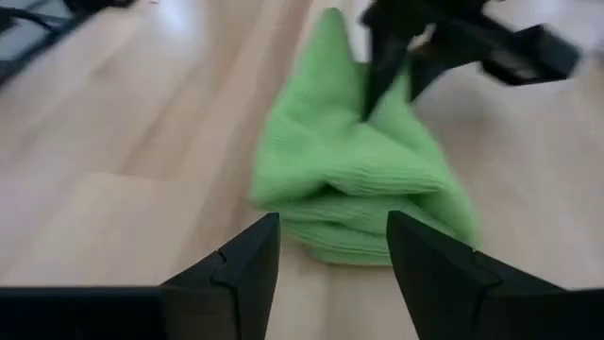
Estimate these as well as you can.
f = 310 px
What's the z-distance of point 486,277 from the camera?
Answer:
about 2.4 inches
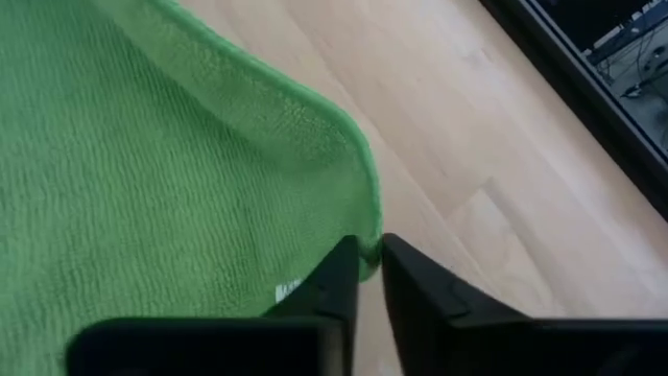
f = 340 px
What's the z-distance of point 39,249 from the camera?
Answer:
about 4.1 inches
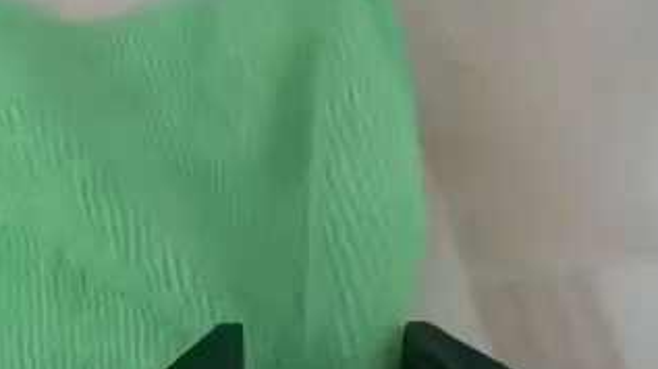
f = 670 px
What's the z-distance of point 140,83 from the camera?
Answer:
about 6.2 inches
